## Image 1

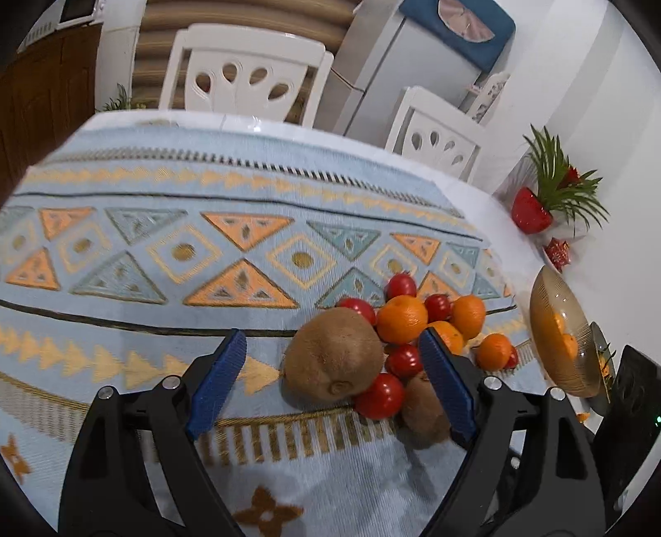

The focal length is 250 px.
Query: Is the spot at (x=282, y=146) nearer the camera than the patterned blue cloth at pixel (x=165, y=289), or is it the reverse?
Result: The patterned blue cloth at pixel (x=165, y=289).
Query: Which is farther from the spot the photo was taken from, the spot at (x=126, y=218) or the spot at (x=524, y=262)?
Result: The spot at (x=524, y=262).
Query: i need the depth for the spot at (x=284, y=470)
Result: 11.6 cm.
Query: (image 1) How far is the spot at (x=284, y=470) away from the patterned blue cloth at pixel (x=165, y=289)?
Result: 14.5 cm.
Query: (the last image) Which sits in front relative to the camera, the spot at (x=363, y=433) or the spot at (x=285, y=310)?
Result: The spot at (x=363, y=433).
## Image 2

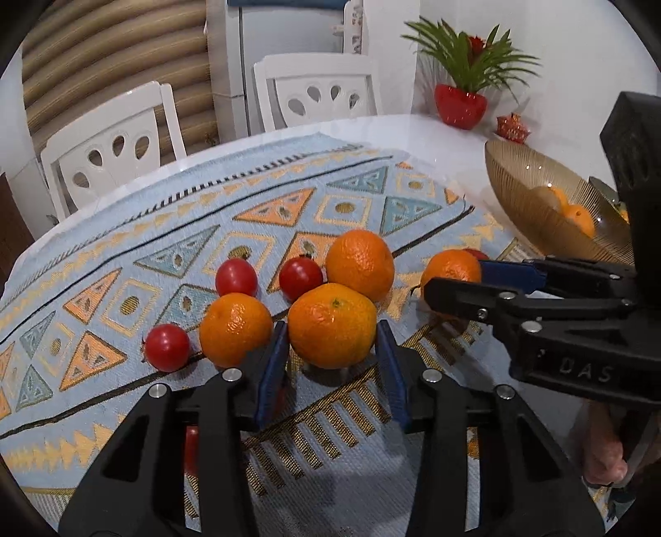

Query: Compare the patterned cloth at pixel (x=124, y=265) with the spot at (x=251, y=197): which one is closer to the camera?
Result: The patterned cloth at pixel (x=124, y=265).
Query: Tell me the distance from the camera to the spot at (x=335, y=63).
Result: 51.4 cm.
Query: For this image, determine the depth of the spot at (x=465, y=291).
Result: 10.9 cm.
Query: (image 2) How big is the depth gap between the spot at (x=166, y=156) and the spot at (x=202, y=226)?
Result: 105.1 cm.
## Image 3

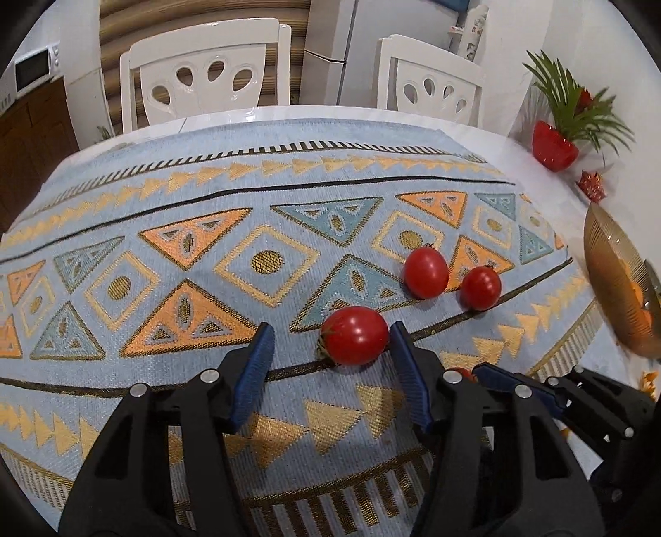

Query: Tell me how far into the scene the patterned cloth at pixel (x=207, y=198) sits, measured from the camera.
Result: 16.8 cm.
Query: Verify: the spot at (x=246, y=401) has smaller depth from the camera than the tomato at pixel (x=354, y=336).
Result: Yes.
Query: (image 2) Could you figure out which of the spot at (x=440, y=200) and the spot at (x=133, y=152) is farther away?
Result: The spot at (x=133, y=152).
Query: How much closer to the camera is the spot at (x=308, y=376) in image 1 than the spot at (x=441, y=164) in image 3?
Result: 12.2 cm.
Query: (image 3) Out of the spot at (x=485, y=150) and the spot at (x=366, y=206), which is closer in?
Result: The spot at (x=366, y=206).
